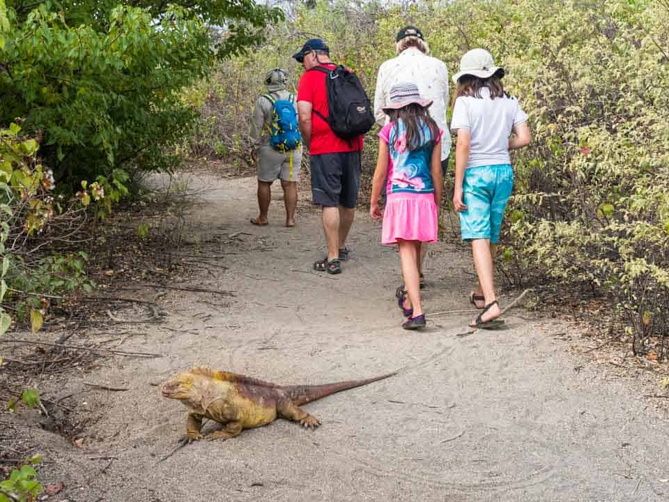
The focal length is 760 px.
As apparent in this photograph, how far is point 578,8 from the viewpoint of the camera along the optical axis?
910 centimetres

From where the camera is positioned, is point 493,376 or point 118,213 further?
point 118,213

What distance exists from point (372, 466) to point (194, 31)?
4.24 meters

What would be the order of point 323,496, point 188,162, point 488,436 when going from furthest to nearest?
point 188,162
point 488,436
point 323,496

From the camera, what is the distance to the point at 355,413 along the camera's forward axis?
4.52 meters

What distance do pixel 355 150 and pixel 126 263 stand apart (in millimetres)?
2691

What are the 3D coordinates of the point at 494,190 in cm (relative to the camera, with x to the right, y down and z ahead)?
(123, -46, 584)

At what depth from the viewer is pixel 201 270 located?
25.9 feet

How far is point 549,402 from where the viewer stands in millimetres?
4612

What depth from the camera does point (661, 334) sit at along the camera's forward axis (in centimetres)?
555

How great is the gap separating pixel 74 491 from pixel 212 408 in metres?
0.80

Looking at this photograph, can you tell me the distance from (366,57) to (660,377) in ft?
29.6

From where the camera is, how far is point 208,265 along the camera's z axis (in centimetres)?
809

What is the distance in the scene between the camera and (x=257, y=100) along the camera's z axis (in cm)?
951

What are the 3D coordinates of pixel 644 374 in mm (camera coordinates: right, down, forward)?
(2011, 799, 4962)

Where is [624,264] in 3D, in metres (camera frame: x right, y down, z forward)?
(2.07, 0.10, 5.47)

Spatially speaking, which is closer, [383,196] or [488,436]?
[488,436]

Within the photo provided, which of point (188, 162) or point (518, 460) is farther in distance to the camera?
point (188, 162)

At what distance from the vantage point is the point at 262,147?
31.4ft

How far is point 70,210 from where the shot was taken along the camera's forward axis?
5.80m

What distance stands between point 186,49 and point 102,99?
3.75 ft

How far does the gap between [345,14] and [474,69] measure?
1261cm

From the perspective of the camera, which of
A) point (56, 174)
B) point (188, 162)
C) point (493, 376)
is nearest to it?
point (493, 376)
